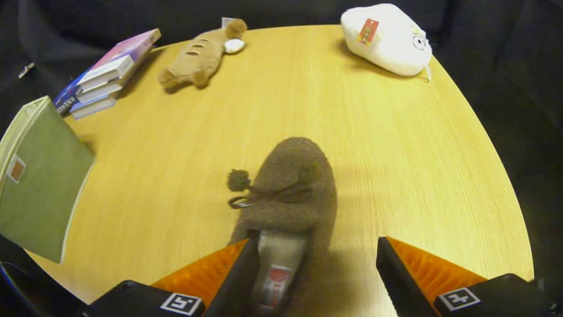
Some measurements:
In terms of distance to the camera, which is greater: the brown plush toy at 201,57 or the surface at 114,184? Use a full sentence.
Looking at the brown plush toy at 201,57 and the surface at 114,184, the one further back is the brown plush toy at 201,57.

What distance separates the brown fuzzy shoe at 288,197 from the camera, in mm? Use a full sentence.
From where the picture was taken, the brown fuzzy shoe at 288,197 is about 207 mm away.

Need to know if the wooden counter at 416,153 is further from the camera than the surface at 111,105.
nope

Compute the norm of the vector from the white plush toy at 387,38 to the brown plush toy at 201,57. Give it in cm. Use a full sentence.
The brown plush toy at 201,57 lies at a distance from the white plush toy at 387,38 of about 35.7 cm.

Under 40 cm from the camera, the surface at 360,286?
yep

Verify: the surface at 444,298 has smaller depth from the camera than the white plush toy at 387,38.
yep

